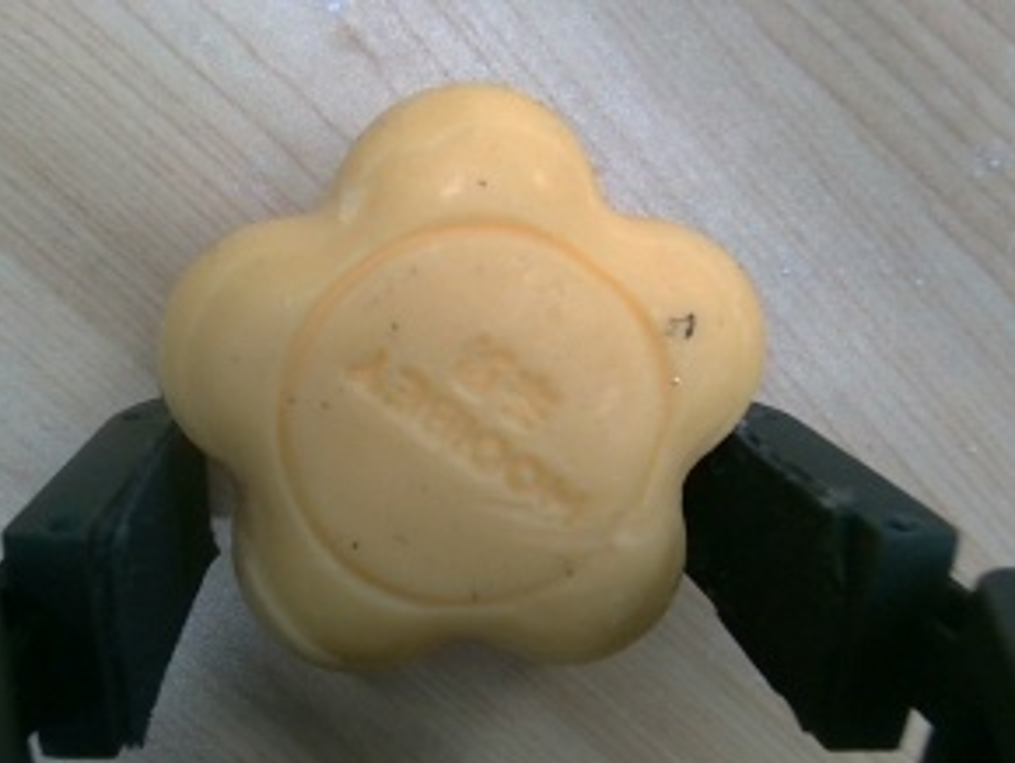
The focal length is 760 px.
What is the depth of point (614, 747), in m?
0.12
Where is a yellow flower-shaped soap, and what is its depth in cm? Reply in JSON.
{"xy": [460, 351], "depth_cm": 6.5}
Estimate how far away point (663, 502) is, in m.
0.07
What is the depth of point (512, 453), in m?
0.07
